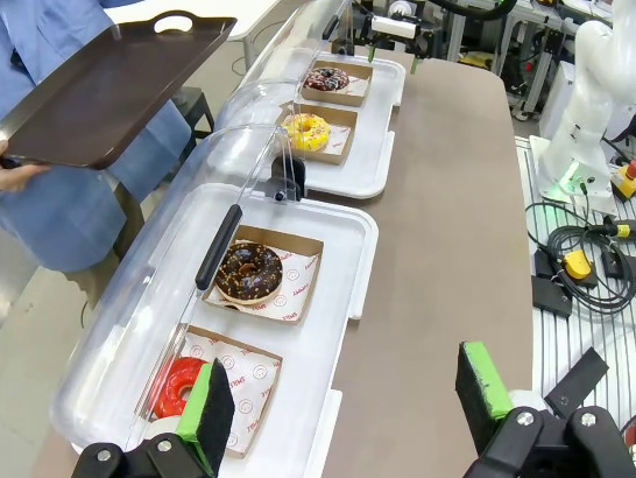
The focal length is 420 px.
Question: State how much farther from the camera pixel (x=593, y=177) is than pixel (x=633, y=44). [mm] A rough figure will do. Just the number.
Answer: 297

Question: Which one is closer to the lens, the chocolate donut at pixel (x=249, y=272) or pixel (x=586, y=166), in this image?
Answer: chocolate donut at pixel (x=249, y=272)

Question: Which is the far one, pixel (x=558, y=267) or pixel (x=616, y=126)?
Answer: pixel (x=616, y=126)

Question: Please tell me the depth of pixel (x=414, y=103) as seen from the camera. [mm] A rough figure will do. Just the number.
Answer: 863

Question: Where along the depth axis is pixel (x=626, y=49), counting from the camera, in mm? A rough figure will do. Just the number.
Answer: 584

